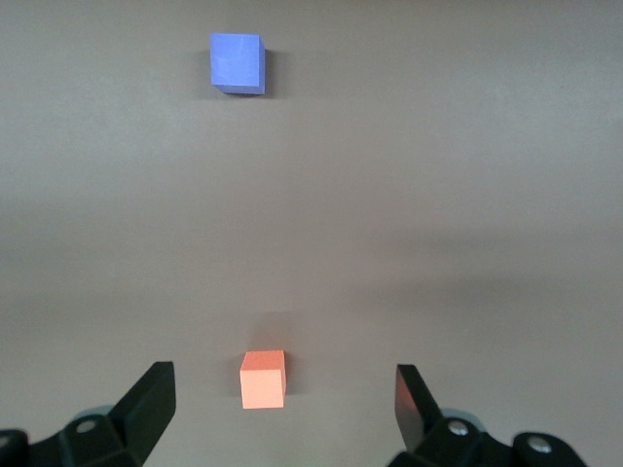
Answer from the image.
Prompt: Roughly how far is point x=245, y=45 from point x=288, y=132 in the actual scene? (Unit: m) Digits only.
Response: 0.13

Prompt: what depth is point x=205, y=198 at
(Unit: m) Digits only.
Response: 0.55

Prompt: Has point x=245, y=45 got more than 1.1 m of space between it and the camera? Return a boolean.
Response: false

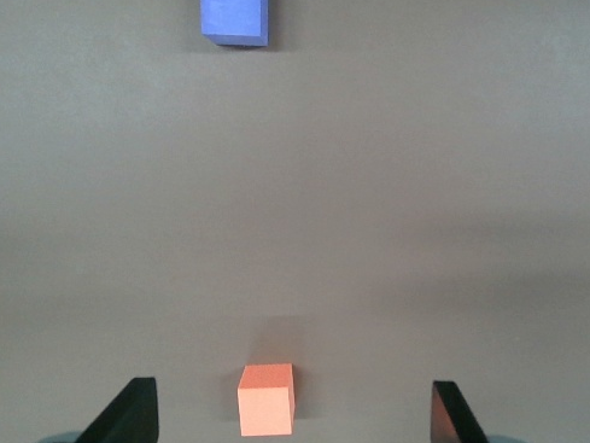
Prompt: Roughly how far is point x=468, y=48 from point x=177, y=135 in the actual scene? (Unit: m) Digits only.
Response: 0.35

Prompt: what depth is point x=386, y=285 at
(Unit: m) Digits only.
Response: 0.57

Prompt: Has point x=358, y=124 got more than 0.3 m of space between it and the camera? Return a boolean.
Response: true

